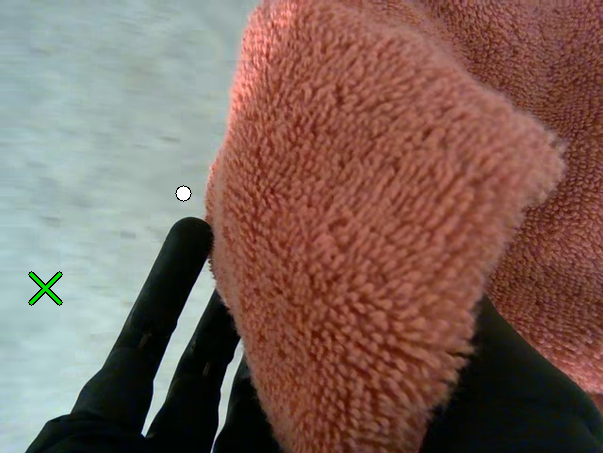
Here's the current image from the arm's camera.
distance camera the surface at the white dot Estimated at 51.2 cm.
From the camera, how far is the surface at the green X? I'd estimate 55.6 cm.
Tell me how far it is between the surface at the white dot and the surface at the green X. Estimated: 26.8 cm.
